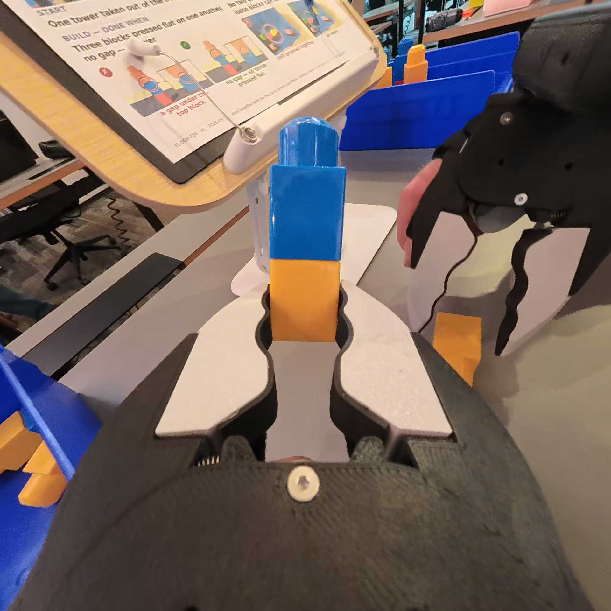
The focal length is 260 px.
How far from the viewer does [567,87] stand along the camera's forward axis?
78 mm

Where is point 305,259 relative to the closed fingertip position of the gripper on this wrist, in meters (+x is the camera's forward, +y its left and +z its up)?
(-0.031, 0.000, 0.010)

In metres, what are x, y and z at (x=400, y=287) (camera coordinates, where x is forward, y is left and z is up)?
(0.282, -0.105, 0.019)

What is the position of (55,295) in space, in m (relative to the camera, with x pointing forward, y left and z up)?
(2.114, 2.059, 0.080)

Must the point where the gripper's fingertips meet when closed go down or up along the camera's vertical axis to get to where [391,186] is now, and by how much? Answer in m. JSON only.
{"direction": "up", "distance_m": 0.186}

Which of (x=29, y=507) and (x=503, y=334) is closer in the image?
(x=503, y=334)

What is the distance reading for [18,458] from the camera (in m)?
0.248

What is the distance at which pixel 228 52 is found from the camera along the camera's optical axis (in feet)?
0.650

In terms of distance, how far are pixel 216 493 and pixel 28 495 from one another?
0.912 feet

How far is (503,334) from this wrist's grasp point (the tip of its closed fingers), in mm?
148

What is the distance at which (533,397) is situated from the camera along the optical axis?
7.37 inches

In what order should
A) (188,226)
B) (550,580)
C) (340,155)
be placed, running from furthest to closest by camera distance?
(340,155) → (188,226) → (550,580)

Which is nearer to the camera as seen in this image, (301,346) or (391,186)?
(301,346)

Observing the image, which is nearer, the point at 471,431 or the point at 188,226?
the point at 471,431

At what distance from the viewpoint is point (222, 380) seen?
74 millimetres

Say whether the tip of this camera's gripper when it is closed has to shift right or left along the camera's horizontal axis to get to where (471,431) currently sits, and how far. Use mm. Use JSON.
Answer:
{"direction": "right", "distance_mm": 40}

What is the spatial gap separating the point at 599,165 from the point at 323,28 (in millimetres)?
273

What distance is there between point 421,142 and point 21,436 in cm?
68.3

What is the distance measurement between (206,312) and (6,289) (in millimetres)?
2449

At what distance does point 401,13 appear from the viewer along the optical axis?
277.9 cm

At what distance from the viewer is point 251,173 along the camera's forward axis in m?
0.185

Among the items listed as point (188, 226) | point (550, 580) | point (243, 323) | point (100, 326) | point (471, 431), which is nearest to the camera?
point (550, 580)

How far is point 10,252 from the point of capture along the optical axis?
3069mm

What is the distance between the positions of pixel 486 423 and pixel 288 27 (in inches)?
13.12

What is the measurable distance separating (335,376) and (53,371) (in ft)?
1.412

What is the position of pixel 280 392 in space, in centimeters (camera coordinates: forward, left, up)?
(23.9, 2.4, -8.1)

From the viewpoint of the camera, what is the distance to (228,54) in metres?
0.198
